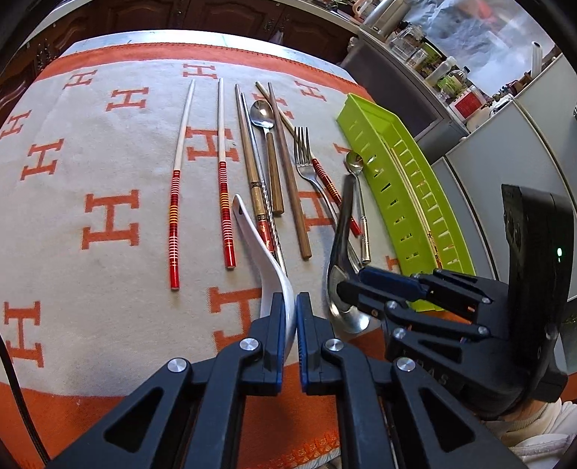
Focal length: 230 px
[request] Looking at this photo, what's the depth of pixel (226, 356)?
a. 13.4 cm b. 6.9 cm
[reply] b
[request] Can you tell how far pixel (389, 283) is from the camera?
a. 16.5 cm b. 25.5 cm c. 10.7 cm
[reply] a
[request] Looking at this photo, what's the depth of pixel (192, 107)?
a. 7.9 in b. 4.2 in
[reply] a
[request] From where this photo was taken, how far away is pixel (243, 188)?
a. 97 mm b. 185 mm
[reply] b
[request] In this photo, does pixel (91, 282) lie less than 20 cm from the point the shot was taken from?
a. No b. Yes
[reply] b
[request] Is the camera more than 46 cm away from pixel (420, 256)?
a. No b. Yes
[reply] a
